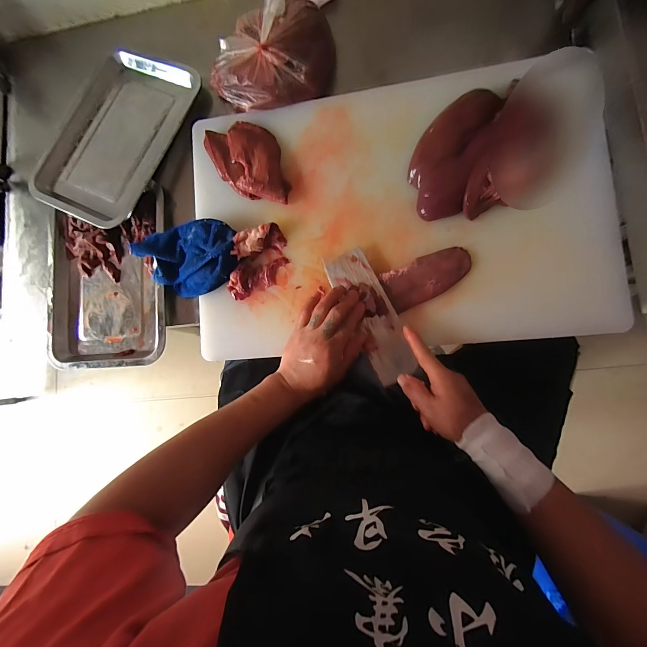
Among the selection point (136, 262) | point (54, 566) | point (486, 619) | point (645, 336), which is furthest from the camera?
point (645, 336)

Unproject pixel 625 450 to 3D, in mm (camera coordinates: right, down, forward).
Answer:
(1078, 454, 1130)

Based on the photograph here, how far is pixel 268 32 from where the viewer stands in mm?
470

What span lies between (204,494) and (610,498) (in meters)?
1.469

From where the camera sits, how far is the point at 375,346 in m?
0.445

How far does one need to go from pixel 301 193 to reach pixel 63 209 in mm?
395

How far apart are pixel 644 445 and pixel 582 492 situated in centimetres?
26.8

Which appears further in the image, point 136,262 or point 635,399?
point 635,399

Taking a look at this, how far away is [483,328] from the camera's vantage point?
442mm

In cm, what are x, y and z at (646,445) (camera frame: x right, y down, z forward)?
(113.1, 42.8, 110.5)

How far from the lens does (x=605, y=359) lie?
1191mm

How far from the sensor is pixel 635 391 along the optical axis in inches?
44.42

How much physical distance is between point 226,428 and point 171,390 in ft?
3.668

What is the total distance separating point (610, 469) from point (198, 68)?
5.558 ft

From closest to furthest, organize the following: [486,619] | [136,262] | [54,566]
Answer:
[486,619], [54,566], [136,262]

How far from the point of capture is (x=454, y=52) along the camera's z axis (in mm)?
491

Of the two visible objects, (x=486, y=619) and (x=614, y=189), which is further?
(x=614, y=189)

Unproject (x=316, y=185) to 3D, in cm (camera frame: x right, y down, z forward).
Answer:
(-1.0, -21.3, 48.7)

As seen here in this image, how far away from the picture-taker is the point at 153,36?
1.865ft

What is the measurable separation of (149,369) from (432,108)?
4.428 feet

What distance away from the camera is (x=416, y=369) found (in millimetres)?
427

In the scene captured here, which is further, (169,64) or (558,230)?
(169,64)

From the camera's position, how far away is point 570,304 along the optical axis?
1.406 feet
